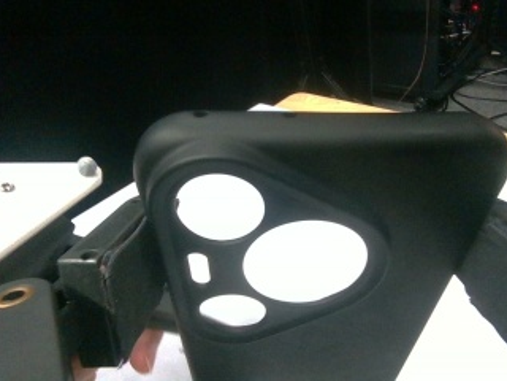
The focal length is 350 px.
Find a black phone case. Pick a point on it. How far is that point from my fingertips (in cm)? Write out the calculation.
Where the fingertips would meet: pixel (302, 209), depth ≈ 11.2 cm
Black phone case: pixel (398, 175), depth ≈ 7.0 cm
Forward = object depth − fingertip depth = 7.0 − 11.2 = -4.2 cm
Right of the fingertips ≈ 1.6 cm
Down from the fingertips ≈ -0.9 cm
Total distance = √(forward² + right² + down²) = √((-4.2)² + 1.6² + (-0.9)²) = 4.6 cm
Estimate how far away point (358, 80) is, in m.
1.529
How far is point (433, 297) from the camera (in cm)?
8.9
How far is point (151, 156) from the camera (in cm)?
6.8
